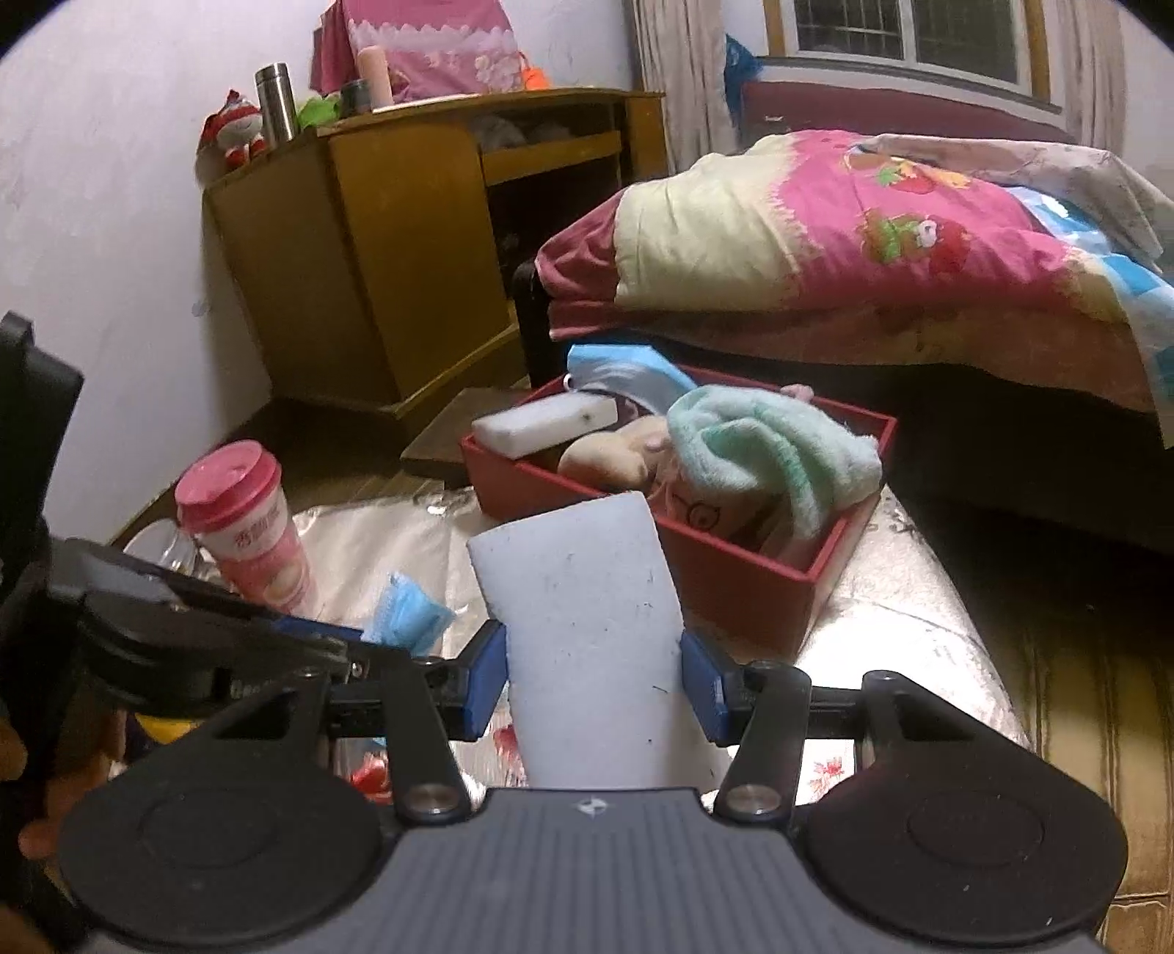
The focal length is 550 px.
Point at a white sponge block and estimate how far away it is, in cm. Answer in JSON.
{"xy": [548, 422], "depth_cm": 38.8}
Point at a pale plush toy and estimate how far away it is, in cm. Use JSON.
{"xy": [234, 130], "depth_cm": 70.5}
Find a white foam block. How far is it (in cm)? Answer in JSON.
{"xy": [577, 581], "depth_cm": 14.6}
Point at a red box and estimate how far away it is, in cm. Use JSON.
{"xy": [764, 601], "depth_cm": 29.1}
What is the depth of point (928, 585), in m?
0.323
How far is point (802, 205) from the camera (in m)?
0.430
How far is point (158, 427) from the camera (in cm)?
85.2
